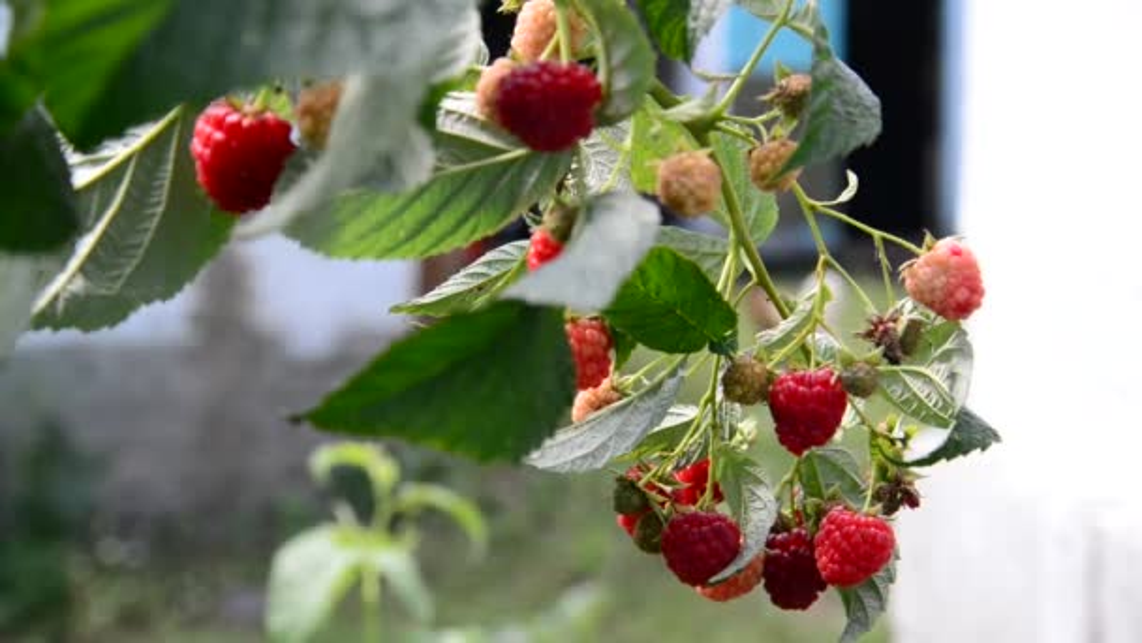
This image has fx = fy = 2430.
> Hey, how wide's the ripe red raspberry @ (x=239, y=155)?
For the ripe red raspberry @ (x=239, y=155), the width is 0.020 m.
